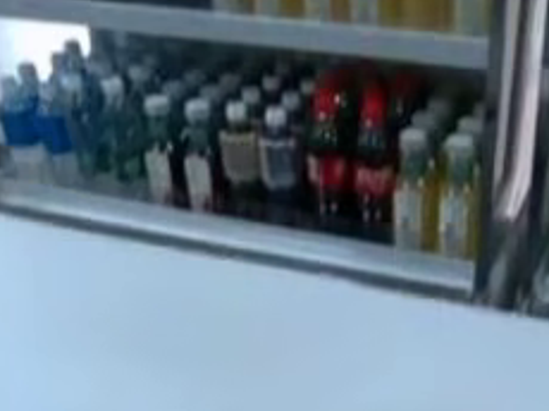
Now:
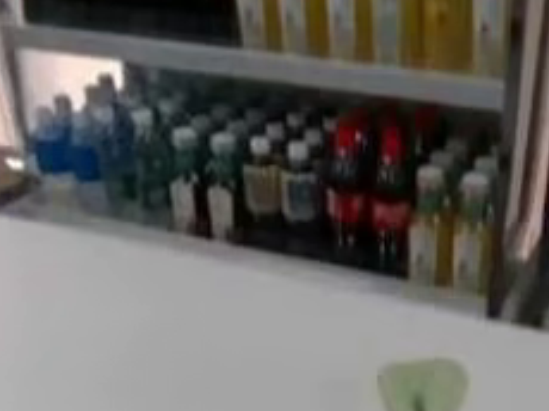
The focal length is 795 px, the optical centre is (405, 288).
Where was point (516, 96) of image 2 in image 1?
[500, 53]
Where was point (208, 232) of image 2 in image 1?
[186, 203]
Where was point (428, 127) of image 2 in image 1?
[409, 88]
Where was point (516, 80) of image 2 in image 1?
[500, 36]
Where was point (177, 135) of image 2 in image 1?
[150, 102]
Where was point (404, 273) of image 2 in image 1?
[389, 238]
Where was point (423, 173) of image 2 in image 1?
[406, 136]
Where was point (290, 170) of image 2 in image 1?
[268, 137]
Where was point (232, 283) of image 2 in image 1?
[216, 272]
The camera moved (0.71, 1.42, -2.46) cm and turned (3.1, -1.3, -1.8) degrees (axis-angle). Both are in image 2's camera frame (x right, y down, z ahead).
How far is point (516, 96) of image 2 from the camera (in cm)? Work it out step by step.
In image 1: (500, 53)
Lens distortion: small
Corrected for the turn = (500, 53) rotated by (-3.1, 1.3, 1.8) degrees = (523, 102)
Shift in x = 523 - 516 = 7 px, too small to triangulate
Depth by eye: about 96.7 cm
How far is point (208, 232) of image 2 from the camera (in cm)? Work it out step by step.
In image 1: (186, 203)
Lens distortion: small
Corrected for the turn = (186, 203) rotated by (-3.1, 1.3, 1.8) degrees = (208, 240)
Shift in y = 240 - 232 = 8 px, too small to triangulate
Depth by eye: about 135.1 cm
